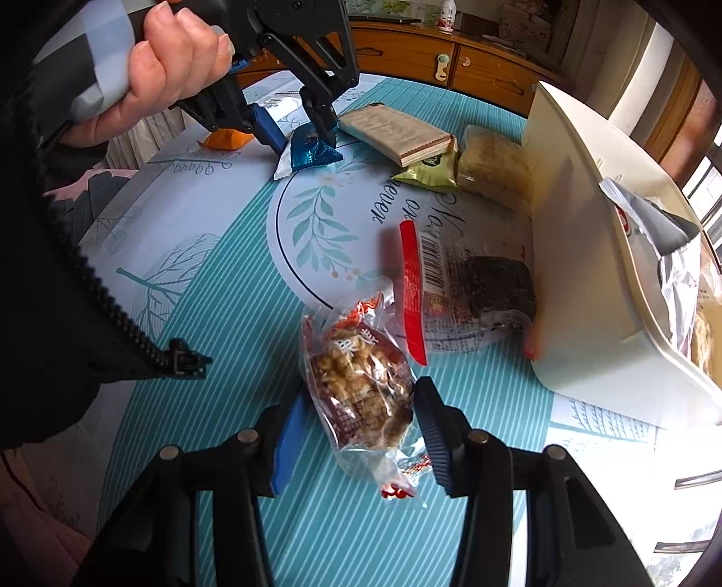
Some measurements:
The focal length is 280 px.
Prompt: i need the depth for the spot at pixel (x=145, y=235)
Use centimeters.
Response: 16.6 centimeters

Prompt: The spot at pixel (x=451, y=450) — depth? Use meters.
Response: 0.068 meters

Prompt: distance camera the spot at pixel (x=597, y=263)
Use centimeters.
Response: 8.0 centimeters

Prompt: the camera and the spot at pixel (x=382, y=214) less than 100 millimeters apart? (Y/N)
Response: N

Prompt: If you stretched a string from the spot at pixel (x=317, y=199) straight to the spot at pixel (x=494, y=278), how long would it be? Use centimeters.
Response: 12.6 centimeters

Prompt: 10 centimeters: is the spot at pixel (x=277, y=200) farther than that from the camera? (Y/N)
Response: Y

